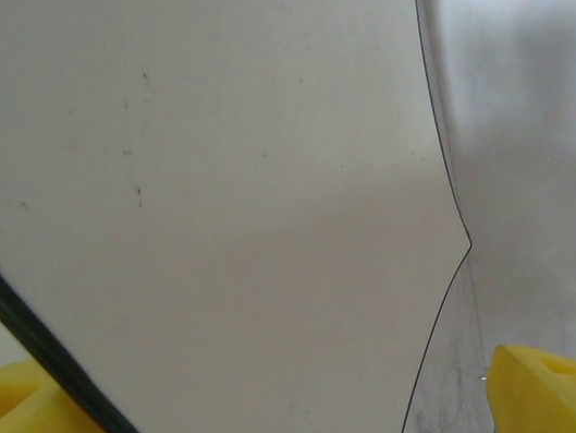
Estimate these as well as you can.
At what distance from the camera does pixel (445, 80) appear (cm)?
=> 32.0cm.
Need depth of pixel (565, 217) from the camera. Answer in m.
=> 0.325m.
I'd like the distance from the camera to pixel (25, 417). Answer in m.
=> 0.063m.
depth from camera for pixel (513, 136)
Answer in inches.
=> 12.4in.
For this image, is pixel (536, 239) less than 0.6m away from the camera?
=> Yes.
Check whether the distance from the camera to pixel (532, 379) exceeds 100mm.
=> No.
